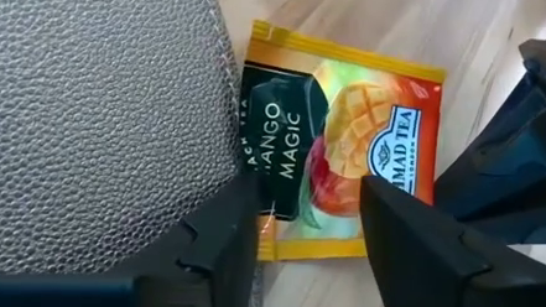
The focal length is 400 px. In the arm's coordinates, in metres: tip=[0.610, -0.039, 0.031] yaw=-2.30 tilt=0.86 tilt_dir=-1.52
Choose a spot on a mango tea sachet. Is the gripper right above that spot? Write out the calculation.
Mango tea sachet: pixel (342, 155)
Where the gripper would land: (312, 194)
Offset right in the picture ≈ 0.009 m
Offset up in the picture ≈ 0.012 m
Picture right, in the arm's axes = (cos(yaw), sin(yaw)) = (cos(-2.30), sin(-2.30)) = (-0.666, -0.746)
Picture up, in the arm's axes = (-sin(yaw), cos(yaw)) = (0.746, -0.666)
Move = offset right * picture right + offset up * picture up = 0.009 * (-0.666, -0.746) + 0.012 * (0.746, -0.666) = (0.003, -0.015) m
Goal = tip + move = (0.610, -0.039) + (0.003, -0.015) = (0.613, -0.054) m
Distance to move = sqrt(0.003^2 + (-0.015)^2) = 0.015 m
Lined up (within 0.02 m)? 0.015 < 0.02, so yes
